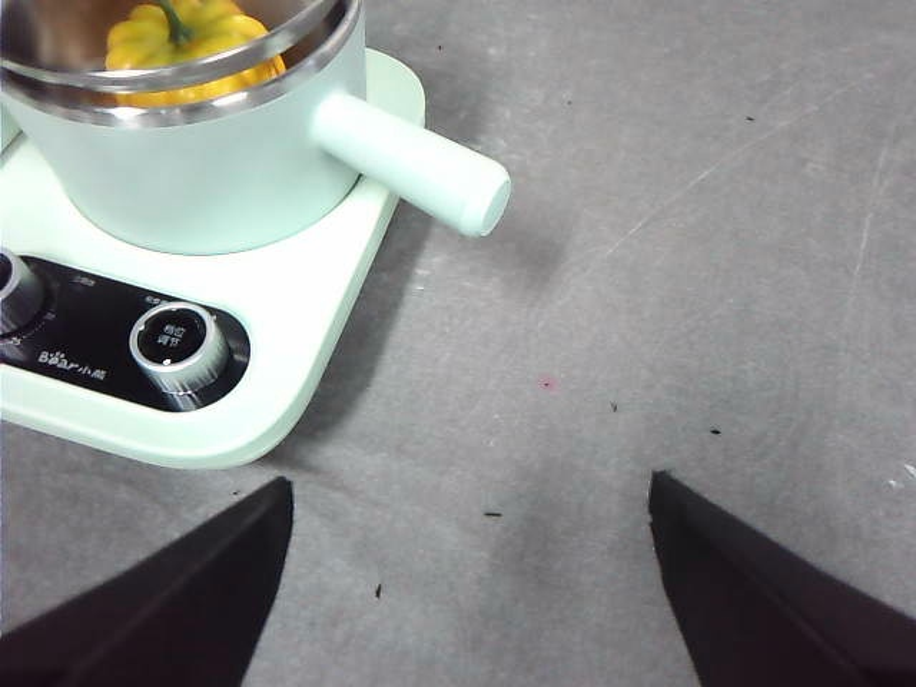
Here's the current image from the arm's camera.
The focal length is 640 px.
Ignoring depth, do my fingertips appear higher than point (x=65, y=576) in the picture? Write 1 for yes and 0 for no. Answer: 1.
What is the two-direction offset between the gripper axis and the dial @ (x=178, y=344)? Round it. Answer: To center the dial @ (x=178, y=344) on the tool axis, the gripper moves 12 centimeters left and 2 centimeters down.
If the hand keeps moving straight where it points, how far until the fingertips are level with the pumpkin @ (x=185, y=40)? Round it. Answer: Moving straight along its axis, the tool tip reaches the level of the pumpkin @ (x=185, y=40) after 22 centimeters.
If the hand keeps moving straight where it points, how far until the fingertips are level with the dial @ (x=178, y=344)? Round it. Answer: Moving straight along its axis, the tool tip reaches the level of the dial @ (x=178, y=344) after 14 centimeters.
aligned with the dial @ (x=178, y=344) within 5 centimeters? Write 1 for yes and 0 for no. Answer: 0
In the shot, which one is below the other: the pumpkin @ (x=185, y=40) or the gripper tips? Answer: The gripper tips appear below the pumpkin @ (x=185, y=40) in the shot.
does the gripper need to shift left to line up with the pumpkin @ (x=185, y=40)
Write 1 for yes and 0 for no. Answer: 1
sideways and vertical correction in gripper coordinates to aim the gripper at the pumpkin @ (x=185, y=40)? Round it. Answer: The in-plane displacement from the gripper axis to the pumpkin @ (x=185, y=40) amounts to 13 centimeters left and 9 centimeters up.
